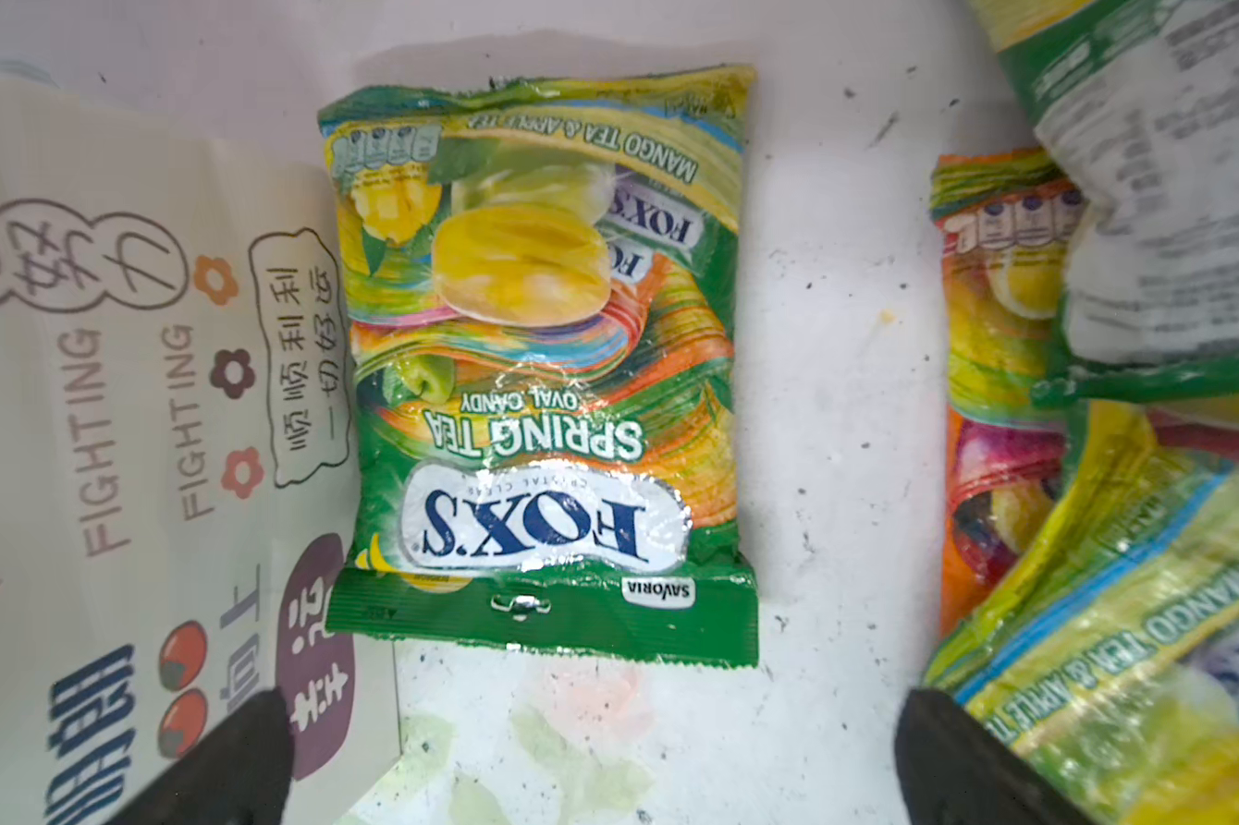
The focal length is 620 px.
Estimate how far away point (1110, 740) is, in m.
0.13
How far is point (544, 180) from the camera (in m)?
0.17
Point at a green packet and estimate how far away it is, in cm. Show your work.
Position in the image: (541, 205)
Edge pixels: (354, 369), (731, 366)
Span in pixels = sqrt((731 - 354)^2 + (369 - 366)^2) = 377 px
Actual span: about 11.4 cm
Distance = focal length * actual span / span in pixels = 620 * 11.4 / 377 = 18.7 cm
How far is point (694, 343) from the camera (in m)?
0.17
